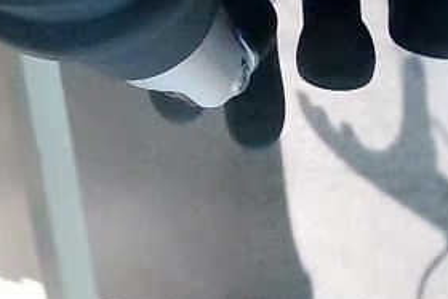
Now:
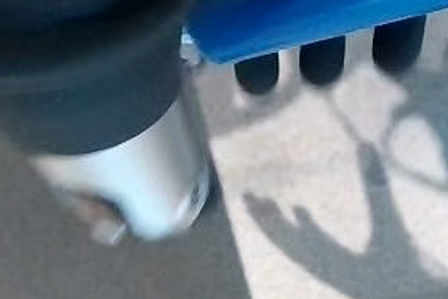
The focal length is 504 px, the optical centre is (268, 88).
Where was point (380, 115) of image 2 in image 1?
hidden
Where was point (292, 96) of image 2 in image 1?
out of view
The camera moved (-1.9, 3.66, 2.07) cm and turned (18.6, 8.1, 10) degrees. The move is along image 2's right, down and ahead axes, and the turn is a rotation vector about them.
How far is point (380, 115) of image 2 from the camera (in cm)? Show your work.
Match in image 1: hidden, so can't triangulate
Depth by eye ~ 42.3 cm
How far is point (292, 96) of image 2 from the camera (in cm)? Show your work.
Match in image 1: out of view, so can't triangulate
Depth by eye ~ 44.7 cm
